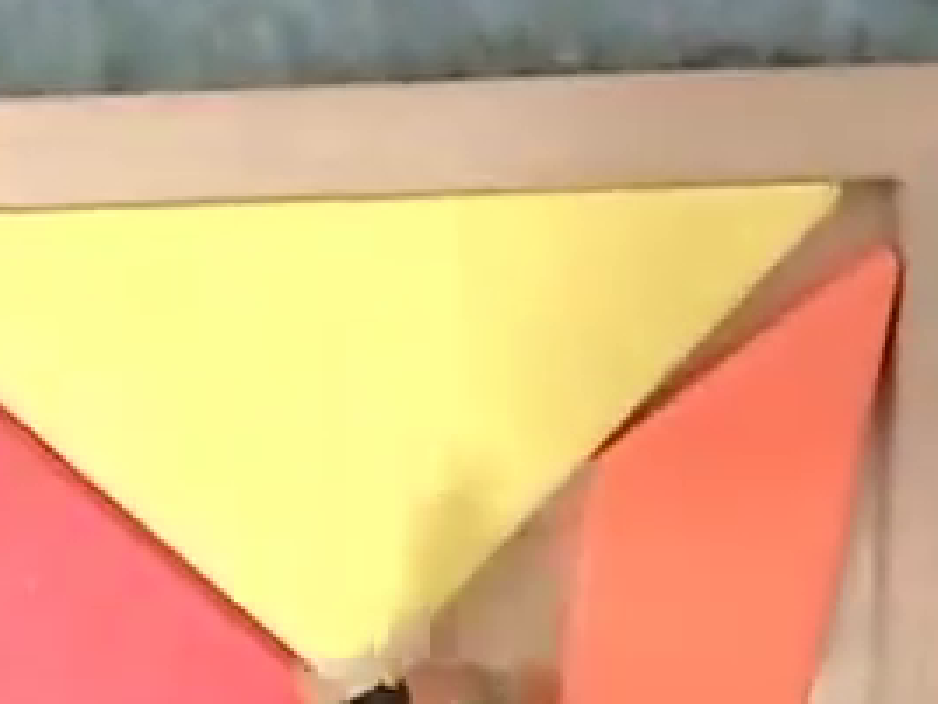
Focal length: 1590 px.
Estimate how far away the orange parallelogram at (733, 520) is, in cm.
15.5
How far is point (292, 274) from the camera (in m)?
0.15
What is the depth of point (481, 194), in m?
0.15
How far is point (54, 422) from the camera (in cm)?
15.3
